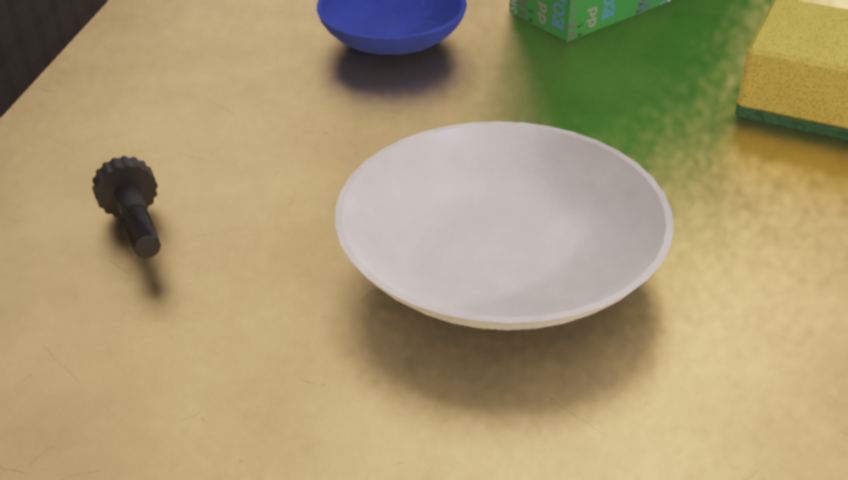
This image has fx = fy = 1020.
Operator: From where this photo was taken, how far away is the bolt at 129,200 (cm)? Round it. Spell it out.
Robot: Forty-six centimetres
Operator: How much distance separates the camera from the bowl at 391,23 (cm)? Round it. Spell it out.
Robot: Sixty-three centimetres
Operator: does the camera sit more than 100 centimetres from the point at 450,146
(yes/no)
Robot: No
